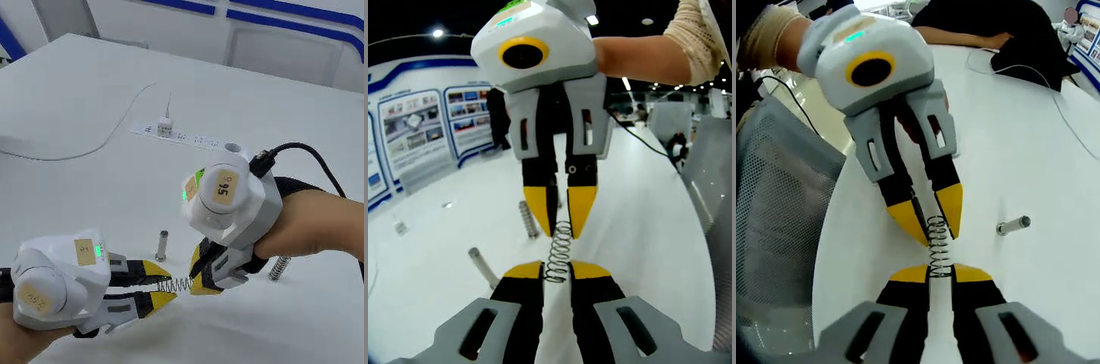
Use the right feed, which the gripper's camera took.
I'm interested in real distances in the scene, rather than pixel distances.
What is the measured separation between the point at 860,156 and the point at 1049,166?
10.57 inches

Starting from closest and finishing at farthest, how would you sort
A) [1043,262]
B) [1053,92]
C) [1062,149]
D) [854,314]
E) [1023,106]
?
1. [854,314]
2. [1043,262]
3. [1062,149]
4. [1023,106]
5. [1053,92]

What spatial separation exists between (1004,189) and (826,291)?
286mm

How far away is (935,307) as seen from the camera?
0.479 feet

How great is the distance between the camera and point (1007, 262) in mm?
158

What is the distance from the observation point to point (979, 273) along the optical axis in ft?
0.273

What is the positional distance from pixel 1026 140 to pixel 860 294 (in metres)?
0.338

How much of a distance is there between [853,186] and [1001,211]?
0.200 meters

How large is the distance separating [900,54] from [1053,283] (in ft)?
0.967

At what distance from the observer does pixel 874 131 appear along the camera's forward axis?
0.399ft

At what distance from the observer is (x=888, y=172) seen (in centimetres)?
12.3

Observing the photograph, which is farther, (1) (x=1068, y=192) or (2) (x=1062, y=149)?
(2) (x=1062, y=149)

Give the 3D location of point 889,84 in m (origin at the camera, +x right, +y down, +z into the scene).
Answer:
(-0.021, -0.064, 0.093)

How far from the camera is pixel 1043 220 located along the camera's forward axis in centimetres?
17.1

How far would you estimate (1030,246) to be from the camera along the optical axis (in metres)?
0.161

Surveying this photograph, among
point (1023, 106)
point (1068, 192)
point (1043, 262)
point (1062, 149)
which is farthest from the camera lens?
point (1023, 106)

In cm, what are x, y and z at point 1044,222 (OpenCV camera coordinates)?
(17.3, 5.6, 16.9)

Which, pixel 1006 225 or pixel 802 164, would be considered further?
pixel 802 164

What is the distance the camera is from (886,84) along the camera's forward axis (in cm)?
9.2

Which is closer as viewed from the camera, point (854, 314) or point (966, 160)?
point (854, 314)

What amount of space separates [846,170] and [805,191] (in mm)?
76

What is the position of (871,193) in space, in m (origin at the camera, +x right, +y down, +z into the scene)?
(-0.062, 0.014, 0.209)

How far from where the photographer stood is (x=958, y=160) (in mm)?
216
